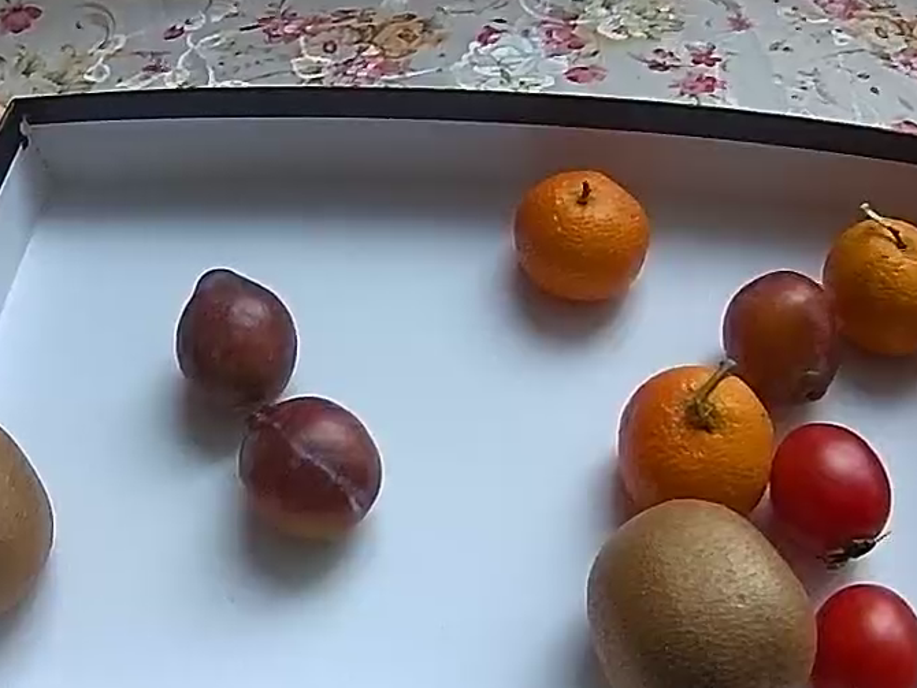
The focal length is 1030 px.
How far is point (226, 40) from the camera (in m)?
0.405
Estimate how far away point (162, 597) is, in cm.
27.8
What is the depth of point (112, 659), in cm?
27.1
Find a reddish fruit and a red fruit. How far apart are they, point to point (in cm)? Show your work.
Reddish fruit: pixel (868, 668), depth ~ 22.0 cm
Red fruit: pixel (312, 471), depth ~ 25.8 cm
Gap in the image plane ~ 14.2 cm
Depth gap = 25.8 - 22.0 = 3.8 cm
Total distance = sqrt(gap in the image plane**2 + depth gap**2) = sqrt(14.2**2 + 3.8**2) = 14.7 cm
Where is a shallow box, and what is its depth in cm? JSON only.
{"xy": [342, 662], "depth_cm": 26.3}
